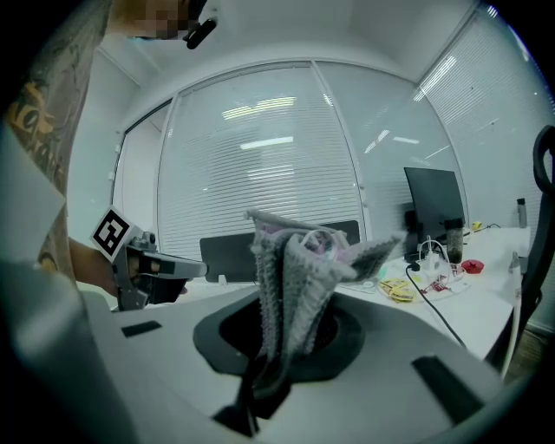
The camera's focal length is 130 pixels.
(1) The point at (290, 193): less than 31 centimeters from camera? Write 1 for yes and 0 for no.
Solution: 0
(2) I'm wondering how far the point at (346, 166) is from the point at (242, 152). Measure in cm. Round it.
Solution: 59
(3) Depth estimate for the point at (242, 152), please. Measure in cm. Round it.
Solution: 69
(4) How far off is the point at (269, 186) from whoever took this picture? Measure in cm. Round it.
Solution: 67
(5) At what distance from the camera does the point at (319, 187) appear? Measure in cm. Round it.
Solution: 65
